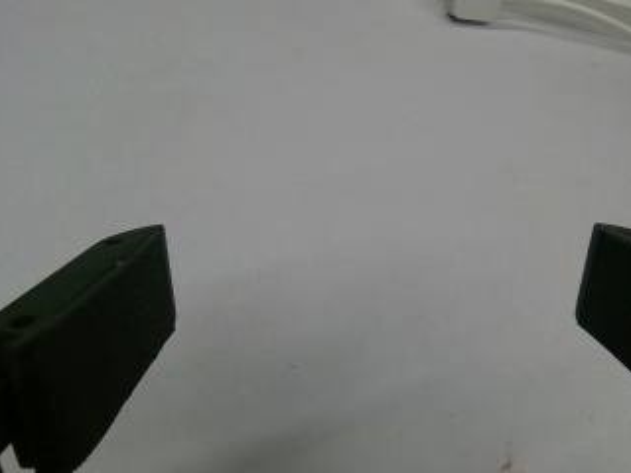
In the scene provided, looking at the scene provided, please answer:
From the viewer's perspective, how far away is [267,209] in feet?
0.634

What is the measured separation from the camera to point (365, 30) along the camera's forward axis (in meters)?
0.276

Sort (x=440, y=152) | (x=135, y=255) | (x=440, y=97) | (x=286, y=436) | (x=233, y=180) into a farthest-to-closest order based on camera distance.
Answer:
(x=440, y=97)
(x=440, y=152)
(x=233, y=180)
(x=286, y=436)
(x=135, y=255)

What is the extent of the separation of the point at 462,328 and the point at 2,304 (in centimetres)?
17.1

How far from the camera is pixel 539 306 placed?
0.583ft

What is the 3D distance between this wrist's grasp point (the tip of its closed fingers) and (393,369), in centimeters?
6.7

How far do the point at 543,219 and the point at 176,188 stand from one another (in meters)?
0.176

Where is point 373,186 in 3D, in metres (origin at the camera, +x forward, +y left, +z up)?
(0.206, -0.029, 0.024)

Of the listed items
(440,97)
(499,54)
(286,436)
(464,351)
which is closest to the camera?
(286,436)

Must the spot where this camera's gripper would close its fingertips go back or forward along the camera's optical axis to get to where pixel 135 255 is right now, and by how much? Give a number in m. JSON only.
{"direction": "back", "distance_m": 0.030}

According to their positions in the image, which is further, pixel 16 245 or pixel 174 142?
pixel 174 142

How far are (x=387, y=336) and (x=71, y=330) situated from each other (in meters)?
0.120

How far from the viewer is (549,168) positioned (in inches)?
8.82

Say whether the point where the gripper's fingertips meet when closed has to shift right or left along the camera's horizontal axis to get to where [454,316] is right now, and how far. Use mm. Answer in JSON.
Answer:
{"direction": "right", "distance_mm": 39}

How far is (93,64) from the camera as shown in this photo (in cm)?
23.2

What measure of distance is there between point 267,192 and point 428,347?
3.86 inches

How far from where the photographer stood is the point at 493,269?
0.187m

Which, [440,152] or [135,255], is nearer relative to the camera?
[135,255]

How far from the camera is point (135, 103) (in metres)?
0.220

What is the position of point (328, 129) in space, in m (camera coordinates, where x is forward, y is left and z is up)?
(0.224, -0.007, 0.056)

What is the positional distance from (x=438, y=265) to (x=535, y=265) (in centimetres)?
4.7

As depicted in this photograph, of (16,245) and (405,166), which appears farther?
(405,166)

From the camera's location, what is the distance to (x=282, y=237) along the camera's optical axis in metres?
0.186

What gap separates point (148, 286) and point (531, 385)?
144 mm

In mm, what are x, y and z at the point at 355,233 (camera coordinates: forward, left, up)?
(190, -18, 1)

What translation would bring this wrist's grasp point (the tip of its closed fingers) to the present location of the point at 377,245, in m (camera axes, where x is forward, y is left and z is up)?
(0.078, -0.009, -0.002)

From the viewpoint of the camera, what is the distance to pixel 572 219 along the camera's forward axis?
0.678 feet
